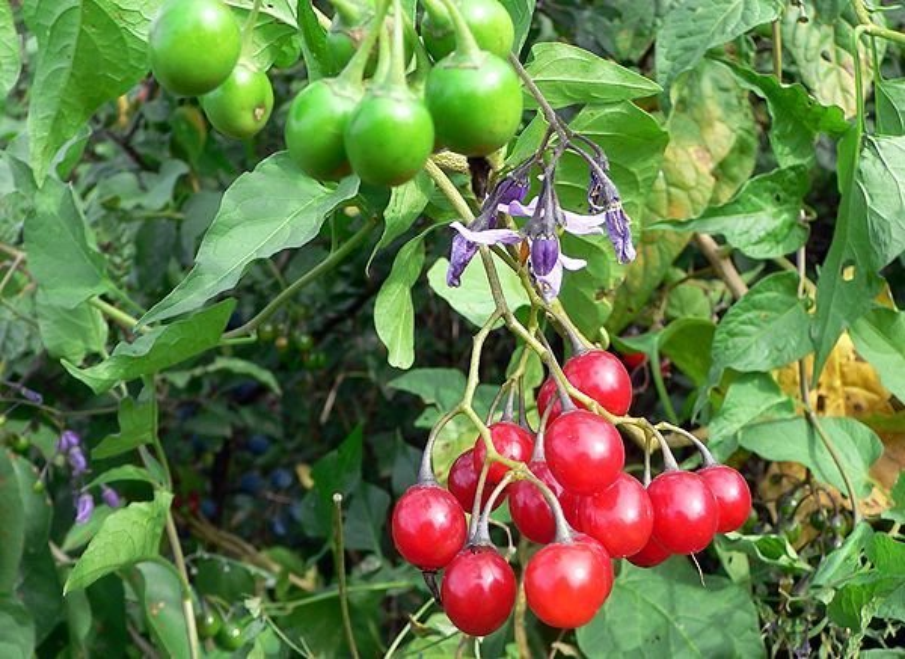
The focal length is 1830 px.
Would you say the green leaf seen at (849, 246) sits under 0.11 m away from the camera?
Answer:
no
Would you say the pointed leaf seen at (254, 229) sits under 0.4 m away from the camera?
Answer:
yes
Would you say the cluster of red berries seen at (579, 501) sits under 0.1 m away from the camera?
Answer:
no
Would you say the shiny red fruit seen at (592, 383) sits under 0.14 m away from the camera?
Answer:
no
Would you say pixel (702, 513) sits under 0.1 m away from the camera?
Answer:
no
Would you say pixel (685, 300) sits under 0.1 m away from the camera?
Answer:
no
